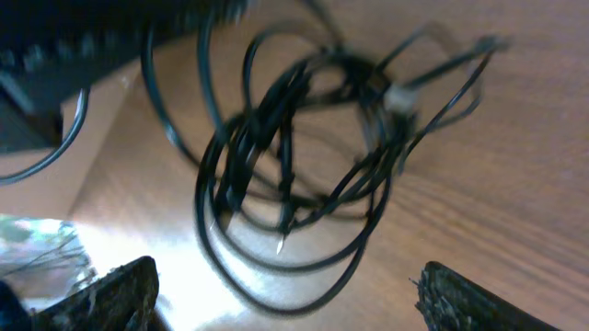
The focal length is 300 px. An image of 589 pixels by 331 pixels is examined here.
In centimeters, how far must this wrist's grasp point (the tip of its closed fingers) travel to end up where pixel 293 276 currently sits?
26.8

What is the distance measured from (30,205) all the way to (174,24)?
2.857 feet

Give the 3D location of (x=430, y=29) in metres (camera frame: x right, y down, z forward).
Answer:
(0.158, -0.155, 0.339)

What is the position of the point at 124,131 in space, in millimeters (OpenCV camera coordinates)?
(-411, -85, 730)

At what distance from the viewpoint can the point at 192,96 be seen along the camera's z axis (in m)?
0.593

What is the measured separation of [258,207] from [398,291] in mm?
205

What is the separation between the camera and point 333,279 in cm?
31.7

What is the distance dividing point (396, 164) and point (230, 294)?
0.876 feet

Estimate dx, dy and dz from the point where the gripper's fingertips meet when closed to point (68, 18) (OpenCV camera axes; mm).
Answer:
(-60, -75, -15)

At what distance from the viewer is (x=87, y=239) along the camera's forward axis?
0.673m

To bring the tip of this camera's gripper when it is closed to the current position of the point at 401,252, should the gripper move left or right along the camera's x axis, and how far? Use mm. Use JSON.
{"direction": "right", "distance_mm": 106}

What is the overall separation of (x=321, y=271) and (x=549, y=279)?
19.5 centimetres

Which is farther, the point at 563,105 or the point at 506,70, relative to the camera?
the point at 506,70

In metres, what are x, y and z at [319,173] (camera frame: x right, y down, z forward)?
(0.034, 0.010, 0.368)

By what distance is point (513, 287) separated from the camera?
23.2cm

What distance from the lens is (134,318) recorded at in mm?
82

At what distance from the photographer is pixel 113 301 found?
71mm

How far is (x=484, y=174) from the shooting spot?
0.266 meters

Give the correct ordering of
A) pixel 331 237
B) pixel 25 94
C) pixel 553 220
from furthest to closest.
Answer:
1. pixel 331 237
2. pixel 553 220
3. pixel 25 94

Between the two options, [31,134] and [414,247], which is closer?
[31,134]

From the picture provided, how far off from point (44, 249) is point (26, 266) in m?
0.133

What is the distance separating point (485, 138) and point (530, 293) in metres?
0.132

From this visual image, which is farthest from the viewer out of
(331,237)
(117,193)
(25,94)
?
(117,193)

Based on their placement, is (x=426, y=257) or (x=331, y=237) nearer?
(x=426, y=257)

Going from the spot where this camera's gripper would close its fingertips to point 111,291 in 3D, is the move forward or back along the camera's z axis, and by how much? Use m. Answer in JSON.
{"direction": "back", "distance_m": 0.024}

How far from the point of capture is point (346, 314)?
11.74 inches

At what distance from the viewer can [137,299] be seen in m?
0.082
